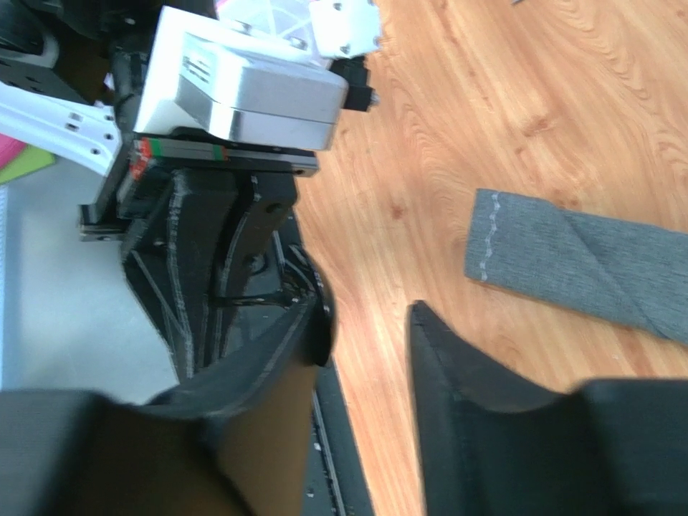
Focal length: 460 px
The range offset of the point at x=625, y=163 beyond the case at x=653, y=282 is 55mm.
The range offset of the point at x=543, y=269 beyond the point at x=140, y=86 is 198mm.
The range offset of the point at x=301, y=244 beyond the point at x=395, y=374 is 86mm.
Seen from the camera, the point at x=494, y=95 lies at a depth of 496mm.
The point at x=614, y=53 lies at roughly 455mm from the camera.
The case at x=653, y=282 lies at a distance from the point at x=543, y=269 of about 85mm.
